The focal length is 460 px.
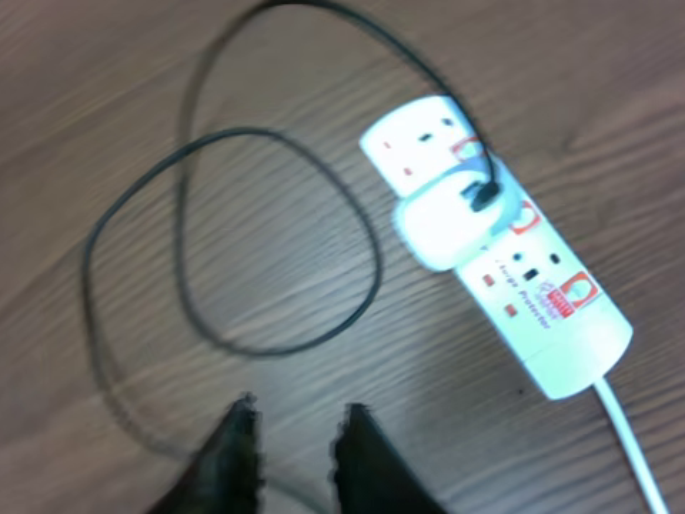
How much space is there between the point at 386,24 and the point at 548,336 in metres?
0.24

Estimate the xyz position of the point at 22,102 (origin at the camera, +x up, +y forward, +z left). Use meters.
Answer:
(0.136, 0.384, 0.282)

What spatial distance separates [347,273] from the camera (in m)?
0.33

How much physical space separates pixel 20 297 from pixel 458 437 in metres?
0.36

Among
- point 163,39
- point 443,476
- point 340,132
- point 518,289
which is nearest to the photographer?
point 518,289

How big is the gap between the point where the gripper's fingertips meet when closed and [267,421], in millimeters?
256

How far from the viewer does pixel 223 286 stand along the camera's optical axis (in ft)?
1.13

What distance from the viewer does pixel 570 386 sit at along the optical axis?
0.28 meters

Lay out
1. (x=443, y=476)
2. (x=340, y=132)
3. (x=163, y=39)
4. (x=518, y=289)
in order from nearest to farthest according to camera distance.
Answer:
(x=518, y=289) < (x=443, y=476) < (x=340, y=132) < (x=163, y=39)

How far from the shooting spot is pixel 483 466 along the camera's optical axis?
31.0 centimetres

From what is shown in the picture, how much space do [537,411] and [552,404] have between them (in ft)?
0.04

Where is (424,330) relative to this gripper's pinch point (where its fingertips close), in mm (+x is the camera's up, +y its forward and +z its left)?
(-16, 227, -62)

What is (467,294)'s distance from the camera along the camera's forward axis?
0.32 m

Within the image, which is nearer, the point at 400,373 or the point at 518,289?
the point at 518,289

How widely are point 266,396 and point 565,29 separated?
0.33 m

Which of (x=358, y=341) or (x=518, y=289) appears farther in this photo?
(x=358, y=341)

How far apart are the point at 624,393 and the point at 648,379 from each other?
0.055 feet

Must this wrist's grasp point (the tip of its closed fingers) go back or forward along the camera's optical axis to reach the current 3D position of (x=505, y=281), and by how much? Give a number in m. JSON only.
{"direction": "forward", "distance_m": 0.196}

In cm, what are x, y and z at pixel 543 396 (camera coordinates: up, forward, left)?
(-9.0, 30.8, -12.9)

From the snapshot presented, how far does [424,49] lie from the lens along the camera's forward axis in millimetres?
336

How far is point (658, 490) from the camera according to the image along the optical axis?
293 mm

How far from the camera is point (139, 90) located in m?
0.37

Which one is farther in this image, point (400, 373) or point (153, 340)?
point (153, 340)

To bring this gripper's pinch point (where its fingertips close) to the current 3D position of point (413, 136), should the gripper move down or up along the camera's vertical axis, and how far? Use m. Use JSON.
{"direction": "up", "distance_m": 0.114}

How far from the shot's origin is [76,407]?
0.35 meters

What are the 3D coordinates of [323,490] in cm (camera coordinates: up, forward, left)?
(-16.3, 32.2, 1.4)

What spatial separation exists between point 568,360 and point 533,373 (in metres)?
0.02
